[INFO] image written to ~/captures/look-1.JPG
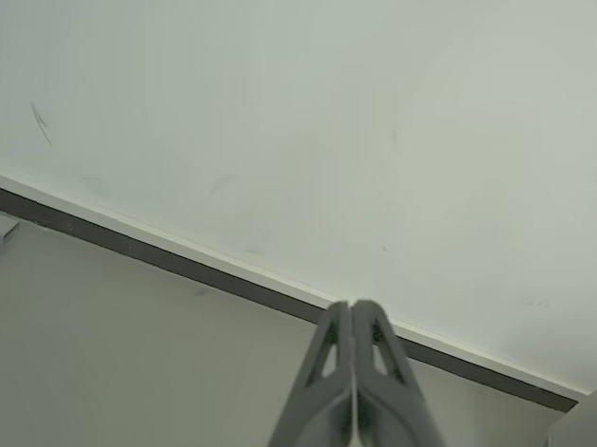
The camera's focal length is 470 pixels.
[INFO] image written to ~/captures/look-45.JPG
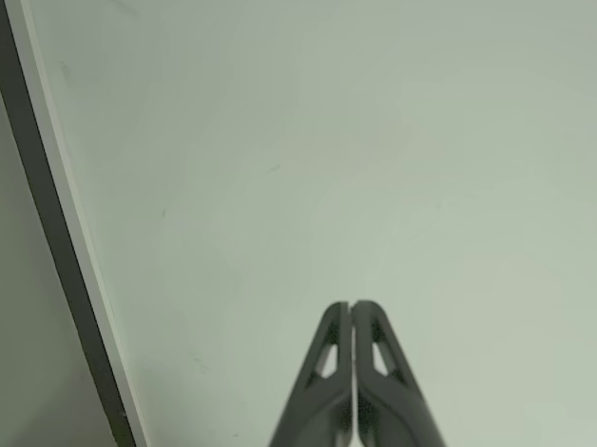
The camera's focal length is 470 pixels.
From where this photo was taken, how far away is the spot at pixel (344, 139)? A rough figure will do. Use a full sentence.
As far as I can tell, the spot at pixel (344, 139) is 26 inches from the camera.
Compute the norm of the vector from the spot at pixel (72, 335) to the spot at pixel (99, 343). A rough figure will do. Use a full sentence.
distance from the spot at pixel (72, 335) to the spot at pixel (99, 343) is roughly 2 inches
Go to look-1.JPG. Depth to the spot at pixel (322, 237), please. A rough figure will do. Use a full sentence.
The picture puts the spot at pixel (322, 237) at a depth of 30 inches.
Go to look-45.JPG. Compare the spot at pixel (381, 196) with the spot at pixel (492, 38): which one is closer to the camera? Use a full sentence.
Of the spot at pixel (381, 196) and the spot at pixel (492, 38), the shallower in depth is the spot at pixel (492, 38).
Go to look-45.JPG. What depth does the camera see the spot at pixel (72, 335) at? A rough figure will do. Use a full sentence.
Looking through the camera, the spot at pixel (72, 335) is about 33 inches away.
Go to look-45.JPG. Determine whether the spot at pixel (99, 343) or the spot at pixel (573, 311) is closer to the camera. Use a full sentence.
Looking at the spot at pixel (99, 343) and the spot at pixel (573, 311), what sits nearer the lens is the spot at pixel (573, 311).
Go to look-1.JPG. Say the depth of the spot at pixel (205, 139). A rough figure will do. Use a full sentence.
Seen from the camera, the spot at pixel (205, 139) lies at a depth of 27 inches.
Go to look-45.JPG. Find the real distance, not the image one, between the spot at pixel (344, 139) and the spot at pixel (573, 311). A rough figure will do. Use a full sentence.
The distance from the spot at pixel (344, 139) to the spot at pixel (573, 311) is 18 inches.
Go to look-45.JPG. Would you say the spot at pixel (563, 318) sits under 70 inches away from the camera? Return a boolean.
True
